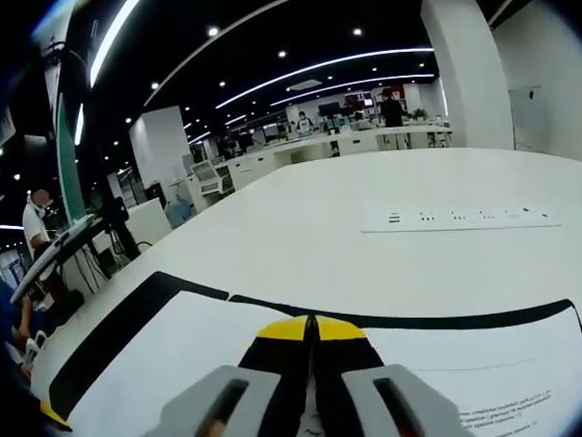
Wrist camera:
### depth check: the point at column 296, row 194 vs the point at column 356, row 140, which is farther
The point at column 356, row 140

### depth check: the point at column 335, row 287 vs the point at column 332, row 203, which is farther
The point at column 332, row 203

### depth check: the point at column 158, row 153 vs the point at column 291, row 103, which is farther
The point at column 291, row 103

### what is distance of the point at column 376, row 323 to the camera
11.4 cm

